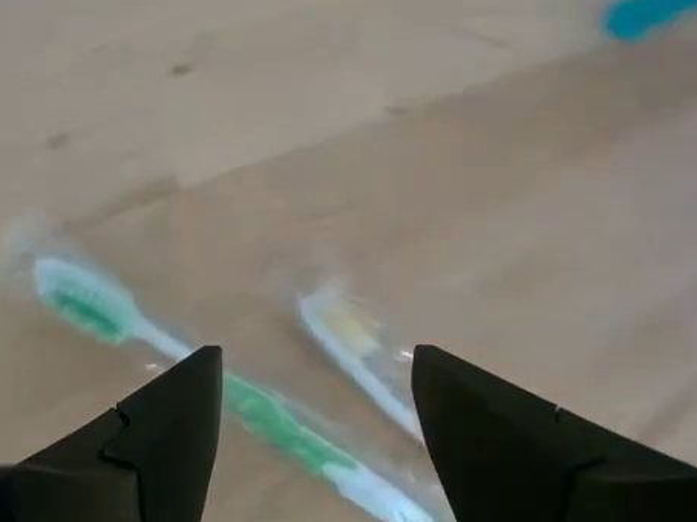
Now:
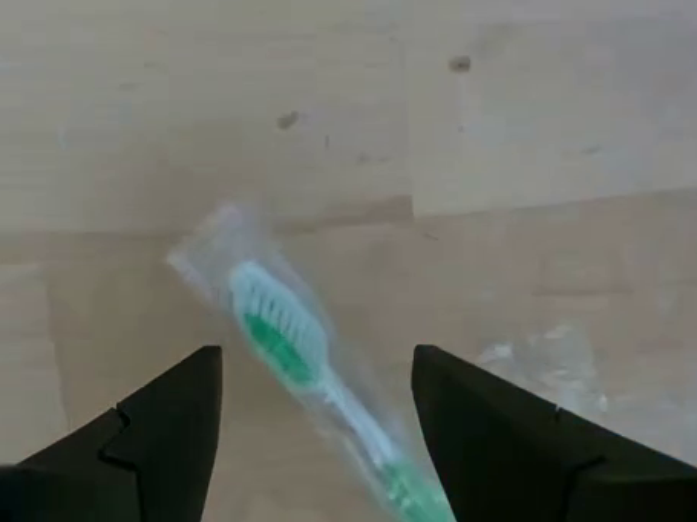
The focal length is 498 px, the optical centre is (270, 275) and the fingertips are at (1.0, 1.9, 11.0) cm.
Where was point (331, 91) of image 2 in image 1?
[85, 110]
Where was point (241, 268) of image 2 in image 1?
[40, 263]
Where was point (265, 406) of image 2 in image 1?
[89, 360]
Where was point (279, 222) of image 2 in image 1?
[63, 220]
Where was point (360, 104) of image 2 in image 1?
[111, 115]
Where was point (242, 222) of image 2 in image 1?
[34, 229]
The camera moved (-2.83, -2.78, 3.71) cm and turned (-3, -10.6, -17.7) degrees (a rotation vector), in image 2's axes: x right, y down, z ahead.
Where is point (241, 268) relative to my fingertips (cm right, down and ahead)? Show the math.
Same point in image 1: (40, 263)
Lens distortion: small
Corrected for the turn = (40, 263) rotated by (3, 10.6, 17.7) degrees = (159, 187)
Parallax in x = 159 - 241 = -82 px
Pixels from centre = 159 - 270 = -111 px
Depth = (focal length * move right - pixels from centre * move ahead) / parallax = (498 * (-2.83) - (-111) * 3.71) / (-82) = (-1409.34 - (-411.81)) / (-82) = -997.53 / (-82) = 12.2 cm
Right of the camera = (x - centre x) * depth / focal length = (241 - 270) * 12.2 / 498 = -0.7 cm
Down from the camera = (y - centre y) * depth / focal length = (268 - 275) * 12.2 / 498 = -0.2 cm
Offset = (right, down, depth) - fingertips = (-0.7, -0.2, 12.2) - (1.0, 1.9, 11.0) = (-1.7, -2.1, 1.2) cm
Would the fingertips close on that exact spot? no
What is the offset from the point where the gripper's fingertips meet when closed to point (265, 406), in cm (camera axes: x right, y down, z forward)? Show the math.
Same point in image 1: (89, 360)
Lens distortion: small
Corrected for the turn = (89, 360) rotated by (3, 10.6, 17.7) degrees = (175, 288)
Parallax in y = 288 - 406 = -118 px
Pixels from centre = 288 - 275 = 13 px
Depth = (focal length * move down - pixels from centre * move ahead) / parallax = (498 * (-2.78) - 13 * 3.71) / (-118) = (-1384.44 - 48.23) / (-118) = -1432.67 / (-118) = 12.1 cm
Right of the camera = (x - centre x) * depth / focal length = (265 - 270) * 12.1 / 498 = -0.1 cm
Down from the camera = (y - centre y) * depth / focal length = (406 - 275) * 12.1 / 498 = 3.2 cm
Offset = (right, down, depth) - fingertips = (-0.1, 3.2, 12.1) - (1.0, 1.9, 11.0) = (-1.1, 1.3, 1.1) cm
Would the fingertips close on that exact spot? maybe
